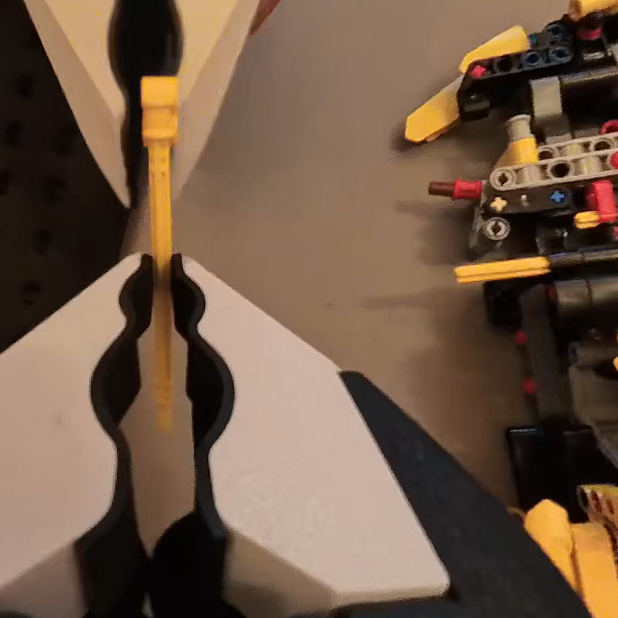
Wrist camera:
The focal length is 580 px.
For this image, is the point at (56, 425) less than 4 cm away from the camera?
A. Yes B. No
B. No
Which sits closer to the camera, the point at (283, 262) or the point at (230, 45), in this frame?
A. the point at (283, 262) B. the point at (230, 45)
B. the point at (230, 45)
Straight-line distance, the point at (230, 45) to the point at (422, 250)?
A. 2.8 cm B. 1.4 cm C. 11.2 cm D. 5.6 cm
C. 11.2 cm
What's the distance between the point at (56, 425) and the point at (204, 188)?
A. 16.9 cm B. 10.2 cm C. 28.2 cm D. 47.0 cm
A. 16.9 cm
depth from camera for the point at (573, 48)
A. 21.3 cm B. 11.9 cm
A. 21.3 cm
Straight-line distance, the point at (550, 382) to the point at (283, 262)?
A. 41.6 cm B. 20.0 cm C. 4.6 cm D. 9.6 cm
D. 9.6 cm
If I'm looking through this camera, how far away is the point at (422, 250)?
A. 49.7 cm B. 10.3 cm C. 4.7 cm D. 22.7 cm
D. 22.7 cm
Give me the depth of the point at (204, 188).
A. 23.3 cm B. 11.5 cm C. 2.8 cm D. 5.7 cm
A. 23.3 cm
